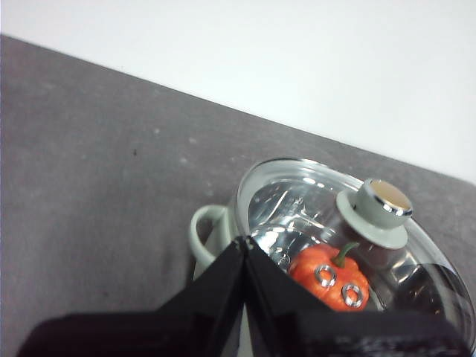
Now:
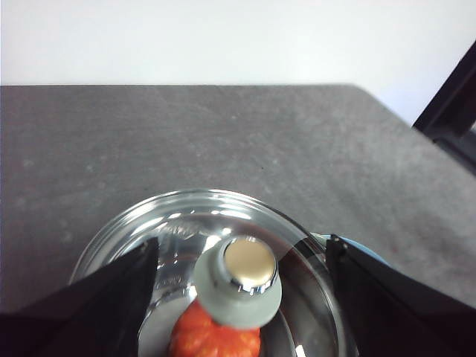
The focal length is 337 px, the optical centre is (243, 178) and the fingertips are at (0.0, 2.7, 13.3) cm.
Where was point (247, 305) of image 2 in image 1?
[379, 230]
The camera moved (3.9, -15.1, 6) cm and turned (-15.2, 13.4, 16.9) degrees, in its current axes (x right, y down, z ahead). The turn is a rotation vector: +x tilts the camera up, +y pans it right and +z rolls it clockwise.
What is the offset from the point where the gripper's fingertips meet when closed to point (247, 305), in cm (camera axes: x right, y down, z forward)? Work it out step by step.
Match in image 1: (379, 230)
Lens distortion: small
With the camera's turn undone = (379, 230) rotated by (15.2, -13.4, -16.9) degrees = (291, 112)
Parallax in y = 112 - 305 = -193 px
Pixels from centre = 112 - 178 = -66 px
Depth = (focal length * move down - pixels from centre * move ahead) / parallax = (337 * (-15.1) - (-66) * 6) / (-193) = (-5088.7 - (-396)) / (-193) = -4692.7 / (-193) = 24.3 cm
Right of the camera = (x - centre x) * depth / focal length = (247 - 243) * 24.3 / 337 = 0.3 cm
Down from the camera = (y - centre y) * depth / focal length = (305 - 178) * 24.3 / 337 = 9.2 cm
From the fingertips = (right, down, depth) - fingertips = (0.3, 9.2, 24.3) - (0.0, 2.7, 13.3) = (0.3, 6.5, 11.0) cm
If I closed now, would that point be between the fingertips? no
